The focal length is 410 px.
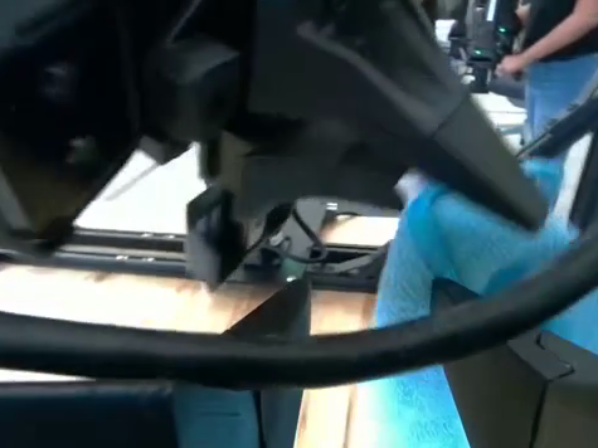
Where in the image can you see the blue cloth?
[368,400]

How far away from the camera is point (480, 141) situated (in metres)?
0.092

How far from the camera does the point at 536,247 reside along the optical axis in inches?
3.99

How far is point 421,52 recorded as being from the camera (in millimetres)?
86

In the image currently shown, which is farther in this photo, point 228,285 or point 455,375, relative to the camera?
point 228,285

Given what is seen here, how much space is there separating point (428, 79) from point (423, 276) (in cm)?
5.4

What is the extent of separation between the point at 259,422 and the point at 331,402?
0.323m

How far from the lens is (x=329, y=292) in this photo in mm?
488

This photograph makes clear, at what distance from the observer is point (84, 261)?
1.865ft

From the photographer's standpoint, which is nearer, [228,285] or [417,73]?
[417,73]

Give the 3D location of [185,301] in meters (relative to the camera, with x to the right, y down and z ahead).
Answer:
(-0.132, 0.091, 0.496)

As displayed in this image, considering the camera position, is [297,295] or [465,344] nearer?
[465,344]

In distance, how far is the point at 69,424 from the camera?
0.037 meters

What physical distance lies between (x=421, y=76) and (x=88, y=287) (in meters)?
0.542

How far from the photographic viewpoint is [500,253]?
10.4 cm

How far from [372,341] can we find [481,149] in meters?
0.056

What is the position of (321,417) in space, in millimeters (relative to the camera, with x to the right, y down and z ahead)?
(20, 164, 344)

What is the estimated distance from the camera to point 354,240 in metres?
0.548
